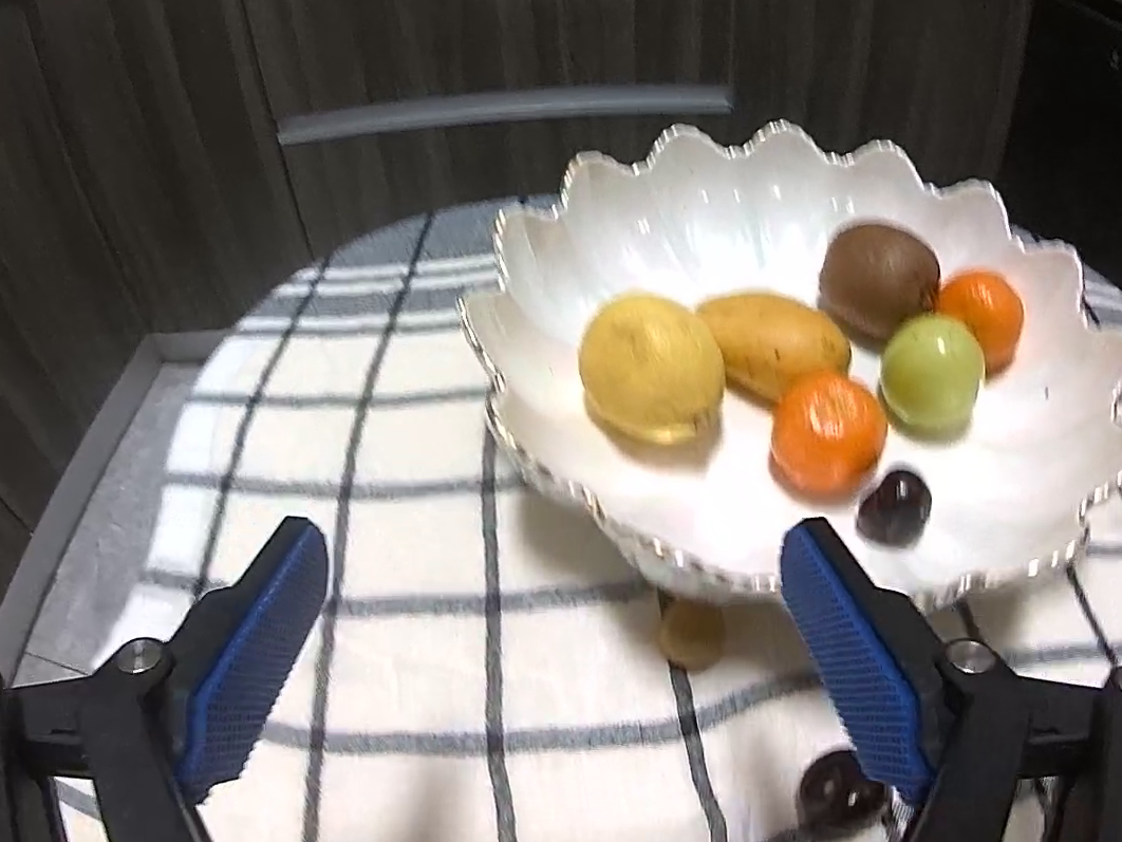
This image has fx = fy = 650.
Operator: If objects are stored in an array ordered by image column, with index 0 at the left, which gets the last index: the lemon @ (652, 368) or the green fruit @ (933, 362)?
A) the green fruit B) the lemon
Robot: A) the green fruit
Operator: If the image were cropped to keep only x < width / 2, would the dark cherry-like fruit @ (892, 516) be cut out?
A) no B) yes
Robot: B) yes
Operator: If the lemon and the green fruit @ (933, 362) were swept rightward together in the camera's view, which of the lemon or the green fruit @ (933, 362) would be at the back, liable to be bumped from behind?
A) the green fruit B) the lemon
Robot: B) the lemon
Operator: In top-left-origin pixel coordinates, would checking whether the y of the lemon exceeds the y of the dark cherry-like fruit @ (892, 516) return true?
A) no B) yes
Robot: A) no
